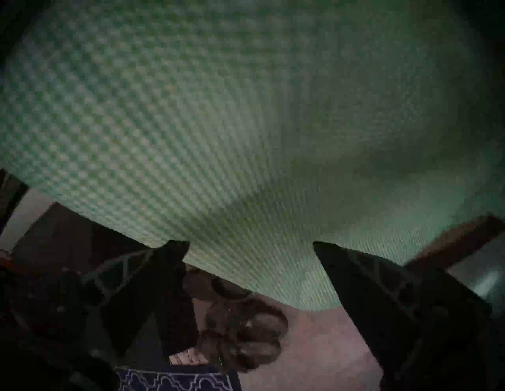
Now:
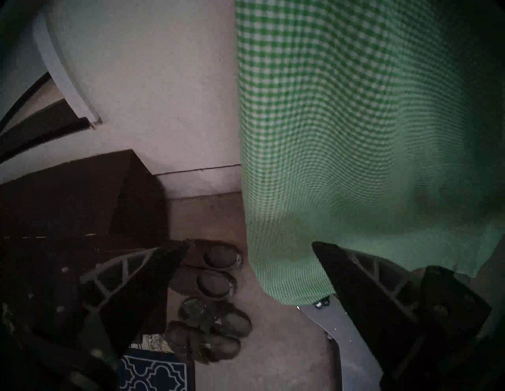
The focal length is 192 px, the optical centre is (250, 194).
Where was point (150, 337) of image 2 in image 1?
[186, 352]
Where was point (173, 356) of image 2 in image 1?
[211, 367]
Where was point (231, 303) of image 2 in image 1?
[259, 302]
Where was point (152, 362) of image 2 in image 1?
[195, 375]
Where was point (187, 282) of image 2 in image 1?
[205, 288]
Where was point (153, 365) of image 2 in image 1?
[196, 379]
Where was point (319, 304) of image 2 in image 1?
hidden
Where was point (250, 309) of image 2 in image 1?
[282, 302]
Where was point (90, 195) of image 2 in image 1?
[73, 231]
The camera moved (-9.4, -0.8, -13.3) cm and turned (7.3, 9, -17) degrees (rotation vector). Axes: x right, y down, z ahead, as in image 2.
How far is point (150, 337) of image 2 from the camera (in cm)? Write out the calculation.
Match in image 1: (186, 352)
Lens distortion: too large to triangulate
Depth ≈ 57.0 cm
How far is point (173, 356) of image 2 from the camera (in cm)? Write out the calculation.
Match in image 1: (211, 367)
Lens distortion: too large to triangulate
Depth ≈ 54.5 cm
